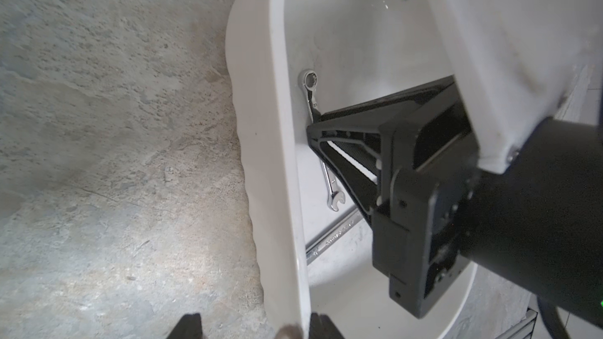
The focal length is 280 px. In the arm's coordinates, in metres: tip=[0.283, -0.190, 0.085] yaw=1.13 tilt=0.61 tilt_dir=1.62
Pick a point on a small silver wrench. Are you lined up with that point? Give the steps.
Small silver wrench: pixel (308, 79)
Going straight down, the gripper lands at: (192, 232)
Gap right in the image ≈ 0.073 m
Gap up in the image ≈ 0.080 m
Image right, in the arm's axes = (cos(yaw), sin(yaw)) = (cos(1.13), sin(1.13)) = (0.427, 0.904)
Image up, in the arm's axes = (-sin(yaw), cos(yaw)) = (-0.904, 0.427)
Move = gap right * image right + gap up * image up = 0.073 * (0.427, 0.904) + 0.080 * (-0.904, 0.427) = (-0.041, 0.100) m
Goal = tip + move = (0.283, -0.190) + (-0.041, 0.100) = (0.242, -0.090) m
Distance to move = sqrt((-0.041)^2 + 0.100^2) = 0.108 m
Lined up (within 0.02 m)? 0.108 >= 0.02, so no
